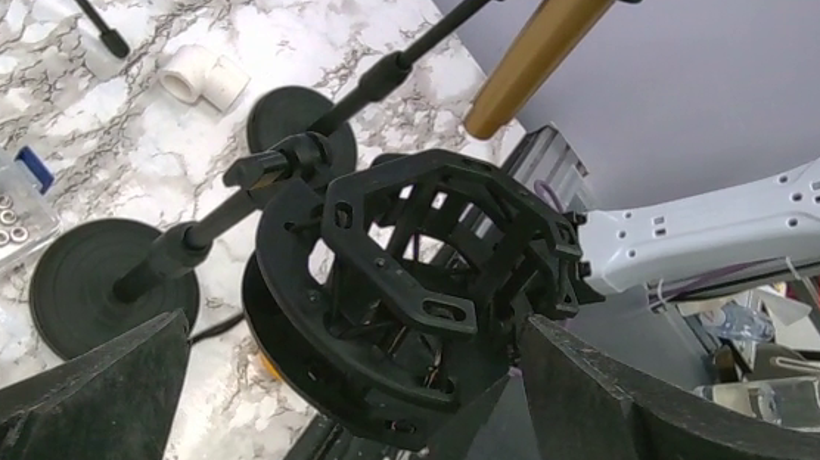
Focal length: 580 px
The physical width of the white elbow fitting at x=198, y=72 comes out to 56 millimetres.
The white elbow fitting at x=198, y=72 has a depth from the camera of 452 millimetres.
